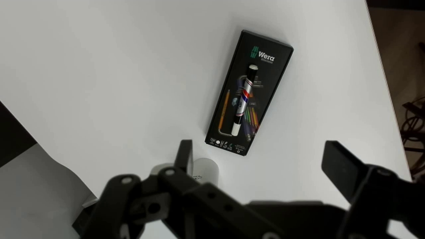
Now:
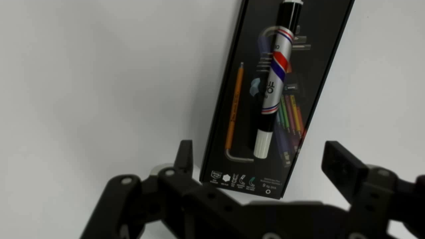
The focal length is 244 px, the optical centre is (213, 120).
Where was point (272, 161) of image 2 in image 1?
[241, 137]
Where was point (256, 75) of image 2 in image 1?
[235, 96]
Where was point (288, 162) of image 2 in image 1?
[249, 139]
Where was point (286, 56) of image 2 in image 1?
[248, 91]
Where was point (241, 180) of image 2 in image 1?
[225, 144]
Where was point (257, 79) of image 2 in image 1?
[236, 98]
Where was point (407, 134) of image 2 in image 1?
[320, 132]
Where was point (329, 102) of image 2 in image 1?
[277, 110]
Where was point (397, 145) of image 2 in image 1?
[314, 137]
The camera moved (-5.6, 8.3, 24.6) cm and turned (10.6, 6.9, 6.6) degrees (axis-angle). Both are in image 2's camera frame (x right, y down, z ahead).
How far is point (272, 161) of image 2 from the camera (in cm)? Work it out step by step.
Match in image 1: (241, 137)
Lens distortion: small
Corrected for the turn = (241, 137) rotated by (-10.6, -6.9, -6.6) degrees = (216, 181)
Parallax in x = 216 − 272 = -56 px
Pixels from centre = 216 − 213 = 3 px
Depth = (focal length × move right − pixels from centre × move ahead) ÷ parallax = (244 × (-5.6) − 3 × 24.6) ÷ (-56) = (-1366.4 − 73.8) ÷ (-56) = -1440.2 ÷ (-56) = 25.7 cm
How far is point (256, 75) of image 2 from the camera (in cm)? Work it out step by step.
Match in image 1: (235, 96)
Lens distortion: small
Corrected for the turn = (235, 96) rotated by (-10.6, -6.9, -6.6) degrees = (205, 141)
Parallax in y = 141 − 75 = 66 px
Pixels from centre = 141 − 120 = 21 px
Depth = (focal length × move down − pixels from centre × move ahead) ÷ parallax = (244 × 8.3 − 21 × 24.6) ÷ 66 = (2025.2 − 516.6) ÷ 66 = 1508.6 ÷ 66 = 22.9 cm
